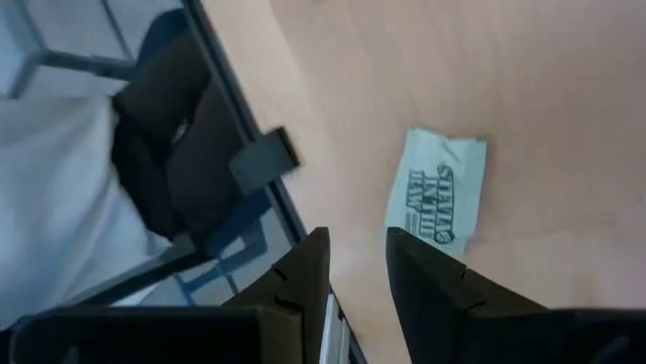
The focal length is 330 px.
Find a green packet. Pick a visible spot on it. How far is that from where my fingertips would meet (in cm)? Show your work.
Where the fingertips would meet: pixel (356, 239), depth ≈ 10.9 cm
Green packet: pixel (434, 201), depth ≈ 13.7 cm
Ahead = object depth - fingertip depth = 13.7 - 10.9 = 2.8 cm
Right of the fingertips ≈ 3.6 cm
Down from the fingertips ≈ -1.1 cm
Straight-line distance = √(ahead² + right² + down²) = √(2.8² + 3.6² + (-1.1)²) = 4.7 cm
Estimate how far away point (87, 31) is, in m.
1.541
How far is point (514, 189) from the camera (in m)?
0.121
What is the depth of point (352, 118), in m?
0.153
